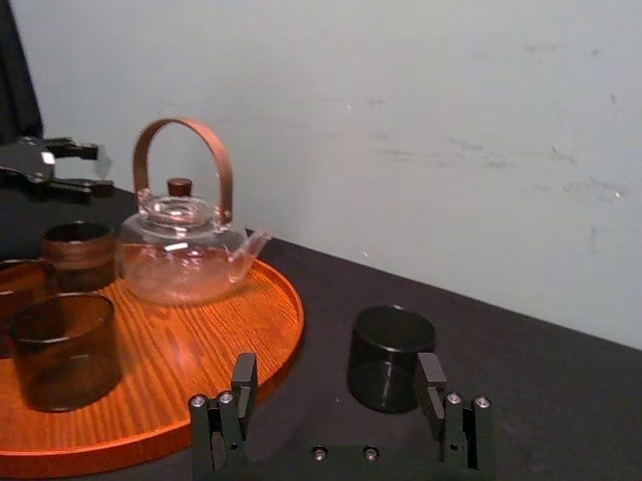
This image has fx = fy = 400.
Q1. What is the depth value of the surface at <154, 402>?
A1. I'd estimate 0.292 meters.

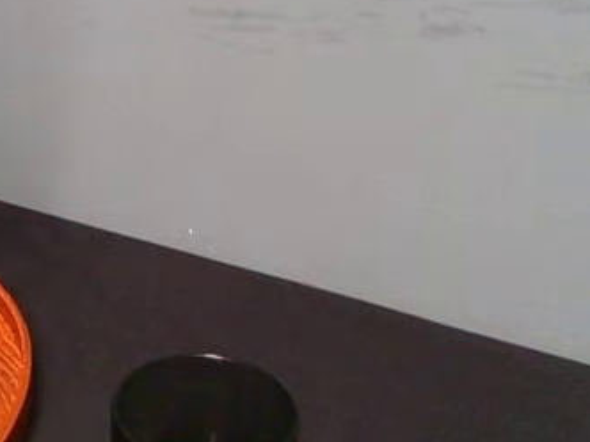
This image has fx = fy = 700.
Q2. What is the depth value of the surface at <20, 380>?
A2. I'd estimate 0.311 meters.

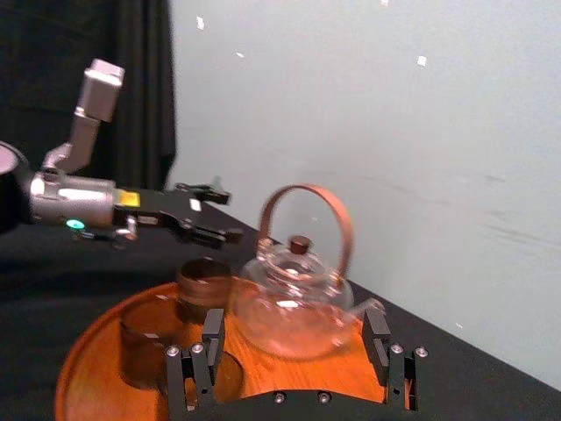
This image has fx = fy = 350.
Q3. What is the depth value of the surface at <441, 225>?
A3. I'd estimate 0.500 meters.

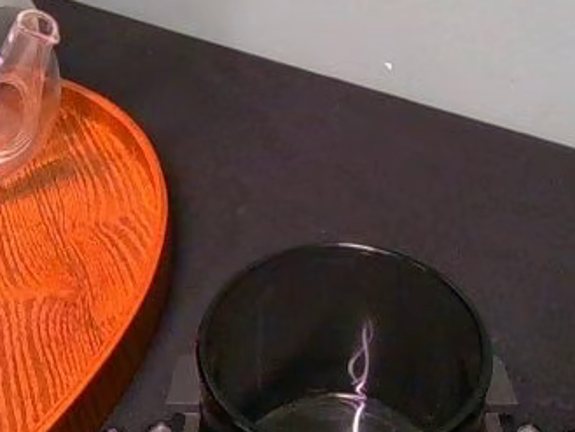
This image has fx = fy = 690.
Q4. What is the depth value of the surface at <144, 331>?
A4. I'd estimate 0.242 meters.

